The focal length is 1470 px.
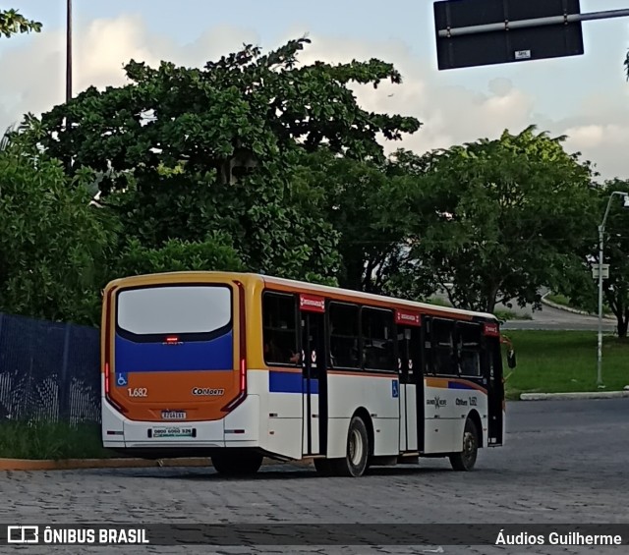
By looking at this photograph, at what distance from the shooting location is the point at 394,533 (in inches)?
464

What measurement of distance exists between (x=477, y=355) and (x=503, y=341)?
9.23 ft

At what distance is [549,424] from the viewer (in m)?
40.5

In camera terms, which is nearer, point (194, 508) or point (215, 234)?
point (194, 508)

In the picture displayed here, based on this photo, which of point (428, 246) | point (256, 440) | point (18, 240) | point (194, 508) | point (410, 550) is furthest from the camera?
point (428, 246)

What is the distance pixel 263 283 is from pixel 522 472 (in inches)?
236

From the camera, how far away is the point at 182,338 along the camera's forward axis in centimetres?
1938

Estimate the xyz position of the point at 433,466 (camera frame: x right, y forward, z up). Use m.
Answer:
(2.24, 27.61, -3.54)

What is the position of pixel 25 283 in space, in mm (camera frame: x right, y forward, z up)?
(-4958, 25234, -101)

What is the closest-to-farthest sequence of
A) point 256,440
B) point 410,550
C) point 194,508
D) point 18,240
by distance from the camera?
1. point 410,550
2. point 194,508
3. point 256,440
4. point 18,240

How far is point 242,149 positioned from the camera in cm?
3397

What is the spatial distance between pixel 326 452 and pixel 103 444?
3.09 metres

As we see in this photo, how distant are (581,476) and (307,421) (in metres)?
4.31

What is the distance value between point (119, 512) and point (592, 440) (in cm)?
2158

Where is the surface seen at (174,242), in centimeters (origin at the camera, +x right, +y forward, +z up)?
(-279, 2930, 70)

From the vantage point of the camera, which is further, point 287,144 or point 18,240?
point 287,144

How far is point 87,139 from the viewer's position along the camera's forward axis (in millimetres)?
34969

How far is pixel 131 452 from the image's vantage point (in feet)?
64.6

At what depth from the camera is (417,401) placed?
23.7 metres

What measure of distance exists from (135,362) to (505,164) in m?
52.6

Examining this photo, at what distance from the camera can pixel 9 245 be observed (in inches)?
985

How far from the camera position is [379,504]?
15.1 m

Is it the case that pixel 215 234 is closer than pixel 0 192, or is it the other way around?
pixel 0 192
